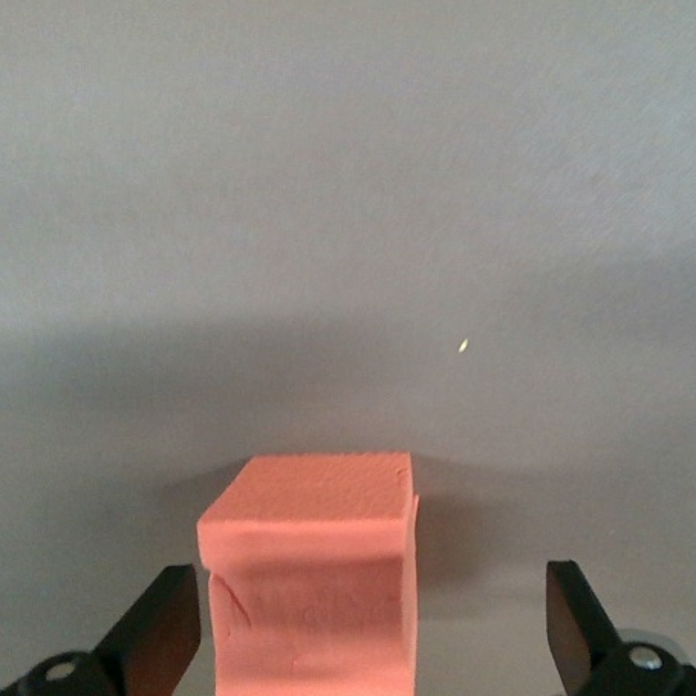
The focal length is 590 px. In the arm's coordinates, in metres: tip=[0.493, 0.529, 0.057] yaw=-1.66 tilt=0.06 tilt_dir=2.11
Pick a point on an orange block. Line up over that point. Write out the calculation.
Orange block: pixel (314, 598)
Going straight down, the gripper lands at: (373, 571)
Offset right in the image ≈ -0.015 m
Offset up in the image ≈ -0.003 m
Image right, in the arm's axes = (cos(yaw), sin(yaw)) = (cos(-1.66), sin(-1.66)) = (-0.089, -0.996)
Image up, in the arm's axes = (-sin(yaw), cos(yaw)) = (0.996, -0.089)
Move = offset right × image right + offset up × image up = -0.015 × (-0.089, -0.996) + (-0.003) × (0.996, -0.089) = (-0.002, 0.015) m
Goal = tip + move = (0.493, 0.529) + (-0.002, 0.015) = (0.491, 0.544) m
Distance to move = √((-0.002)² + 0.015²) = 0.015 m
Lined up already (within 0.02 m)? 0.015 < 0.02, so yes
